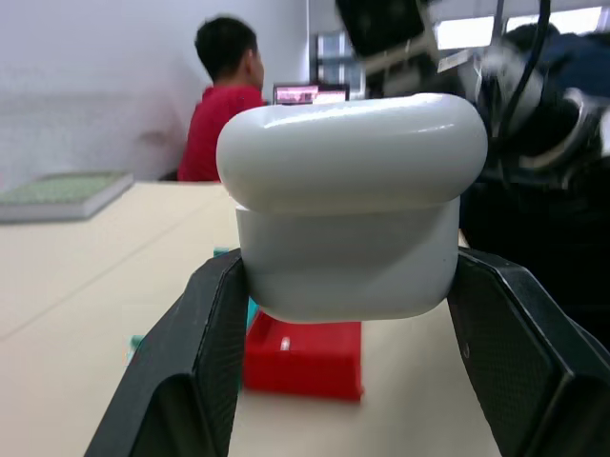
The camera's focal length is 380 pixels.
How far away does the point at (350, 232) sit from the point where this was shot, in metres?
That's 0.082 metres.
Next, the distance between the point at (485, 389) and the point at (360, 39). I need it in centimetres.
Approximately 19.7 centimetres.
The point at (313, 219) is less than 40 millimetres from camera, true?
no
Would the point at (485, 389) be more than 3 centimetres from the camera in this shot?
yes
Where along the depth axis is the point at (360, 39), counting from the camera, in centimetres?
Its depth is about 21.2 centimetres.
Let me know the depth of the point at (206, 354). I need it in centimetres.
About 6.1 centimetres.
